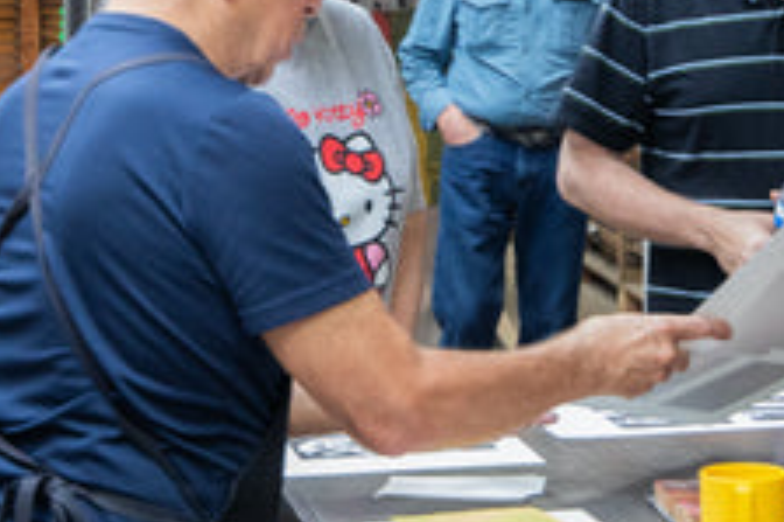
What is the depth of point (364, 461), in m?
2.68
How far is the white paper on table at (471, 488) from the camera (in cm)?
251.2
